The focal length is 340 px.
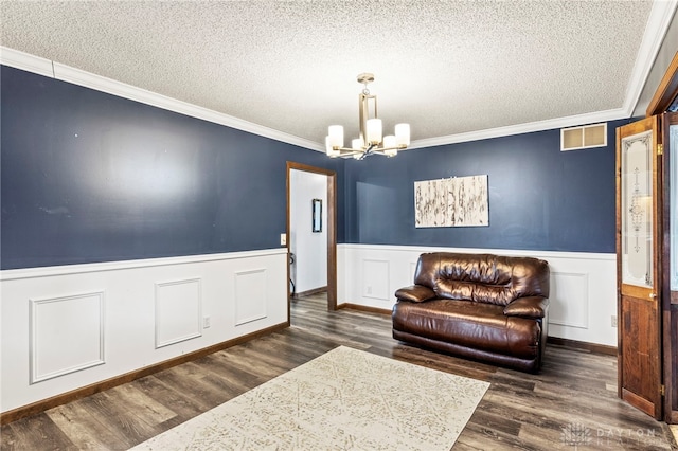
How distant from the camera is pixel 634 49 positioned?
232 centimetres

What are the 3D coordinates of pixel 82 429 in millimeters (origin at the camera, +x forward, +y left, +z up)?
(2277, 1715, -1361)

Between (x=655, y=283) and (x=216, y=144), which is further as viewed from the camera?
(x=216, y=144)

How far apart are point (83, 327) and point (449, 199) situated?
4233 millimetres

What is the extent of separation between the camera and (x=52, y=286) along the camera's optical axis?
2.56m

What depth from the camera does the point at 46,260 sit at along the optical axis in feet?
8.39

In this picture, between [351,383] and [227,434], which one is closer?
[227,434]

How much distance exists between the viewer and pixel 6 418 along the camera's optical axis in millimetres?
2330

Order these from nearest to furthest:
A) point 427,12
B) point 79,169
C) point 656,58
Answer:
point 427,12 < point 656,58 < point 79,169

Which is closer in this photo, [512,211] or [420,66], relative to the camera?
[420,66]

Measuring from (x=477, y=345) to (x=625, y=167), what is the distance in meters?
1.94

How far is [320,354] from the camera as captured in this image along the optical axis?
11.7 feet

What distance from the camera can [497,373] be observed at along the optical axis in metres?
3.06

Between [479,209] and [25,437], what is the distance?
4736 mm

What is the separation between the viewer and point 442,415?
237 centimetres

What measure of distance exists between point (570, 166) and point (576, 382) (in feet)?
7.60

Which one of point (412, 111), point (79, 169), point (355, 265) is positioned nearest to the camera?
point (79, 169)

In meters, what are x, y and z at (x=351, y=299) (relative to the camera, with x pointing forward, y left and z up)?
(5.60, -0.20, -1.21)

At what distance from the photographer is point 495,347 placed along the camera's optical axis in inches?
124

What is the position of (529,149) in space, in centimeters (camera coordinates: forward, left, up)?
(413, -230, 92)

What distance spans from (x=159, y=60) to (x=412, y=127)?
281 centimetres

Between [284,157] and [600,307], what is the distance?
4.09m

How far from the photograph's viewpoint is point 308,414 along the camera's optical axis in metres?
2.40
